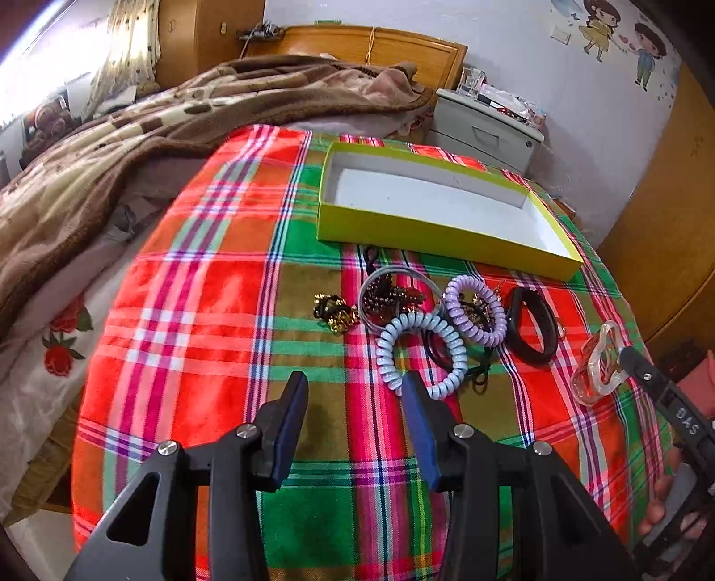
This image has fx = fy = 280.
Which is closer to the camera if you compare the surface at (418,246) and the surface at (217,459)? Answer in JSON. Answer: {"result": "surface at (217,459)"}
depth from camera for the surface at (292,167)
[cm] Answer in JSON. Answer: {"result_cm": 28.2}
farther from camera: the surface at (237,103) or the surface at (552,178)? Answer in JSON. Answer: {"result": "surface at (552,178)"}
